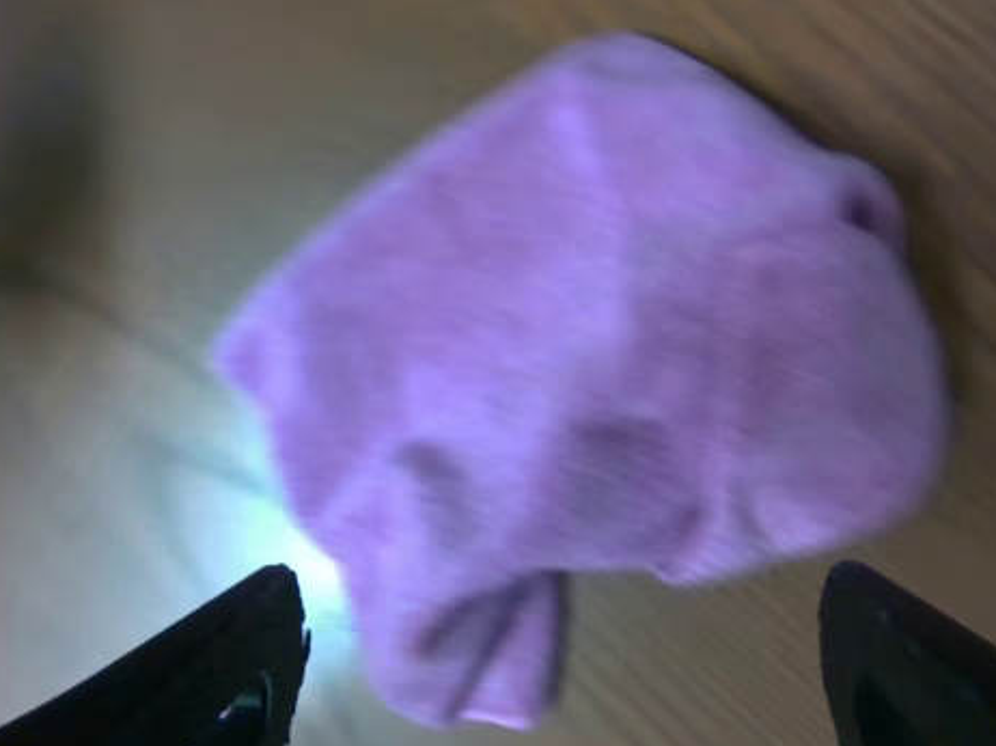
What's the straight-line gap from fingertip to the purple terry cloth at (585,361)? A rough figure will do.

0.14 m

